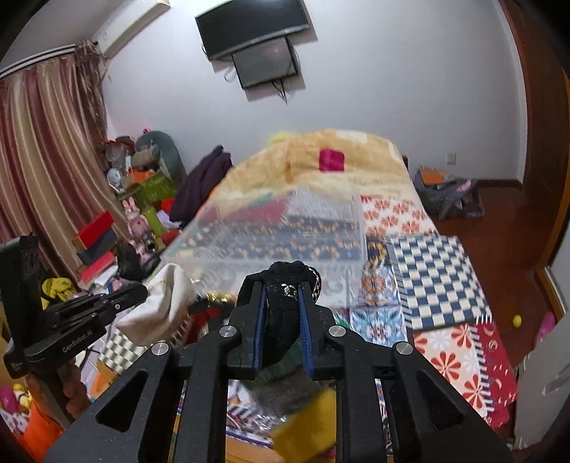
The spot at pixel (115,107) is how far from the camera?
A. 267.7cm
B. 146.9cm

B.

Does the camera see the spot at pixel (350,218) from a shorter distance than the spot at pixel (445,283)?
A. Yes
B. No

B.

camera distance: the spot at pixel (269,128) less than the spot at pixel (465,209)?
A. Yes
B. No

B.

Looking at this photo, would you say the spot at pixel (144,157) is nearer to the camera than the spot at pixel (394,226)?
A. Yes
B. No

B.

